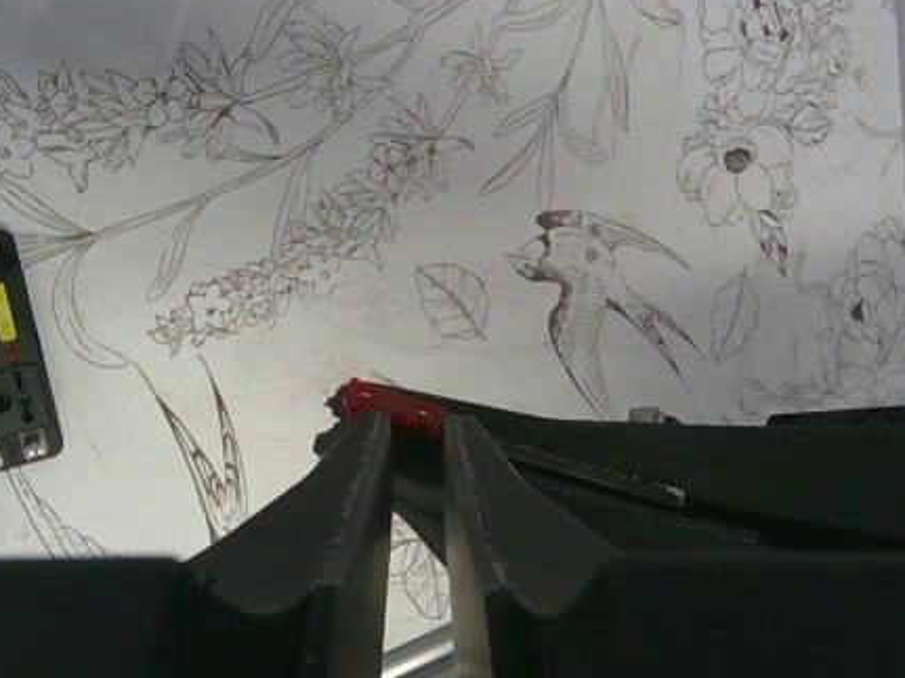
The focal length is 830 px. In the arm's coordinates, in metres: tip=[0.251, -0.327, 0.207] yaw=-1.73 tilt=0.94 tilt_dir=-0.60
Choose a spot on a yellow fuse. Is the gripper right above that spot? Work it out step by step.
Yellow fuse: at (7, 328)
Where the gripper would land: (154, 350)
Error right in the picture ≈ -0.054 m
Error up in the picture ≈ 0.012 m
Picture right, in the arm's axes = (cos(yaw), sin(yaw)) = (cos(-1.73), sin(-1.73)) = (-0.159, -0.987)
Picture up, in the arm's axes = (-sin(yaw), cos(yaw)) = (0.987, -0.159)
Move = error right × picture right + error up × picture up = -0.054 × (-0.159, -0.987) + 0.012 × (0.987, -0.159) = (0.020, 0.051) m
New position = tip + move = (0.251, -0.327) + (0.020, 0.051) = (0.271, -0.276) m
Length of the move = √(0.020² + 0.051²) = 0.055 m
Lined up (within 0.02 m)? 0.055 ≥ 0.02, so no
